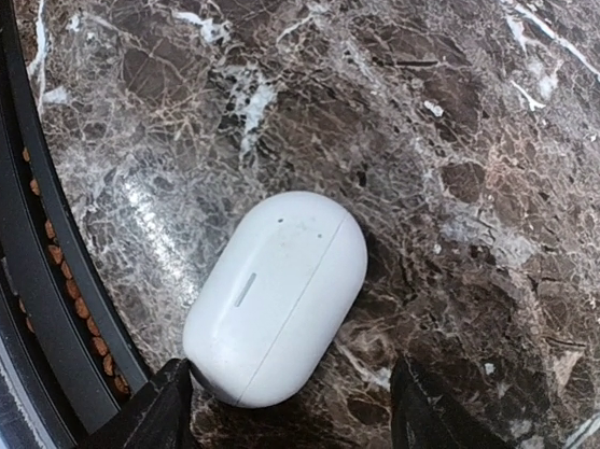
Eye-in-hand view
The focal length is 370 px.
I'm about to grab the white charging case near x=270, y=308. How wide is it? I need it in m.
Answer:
Just about 0.037 m.
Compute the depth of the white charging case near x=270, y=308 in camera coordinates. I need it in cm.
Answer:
About 9.0 cm.
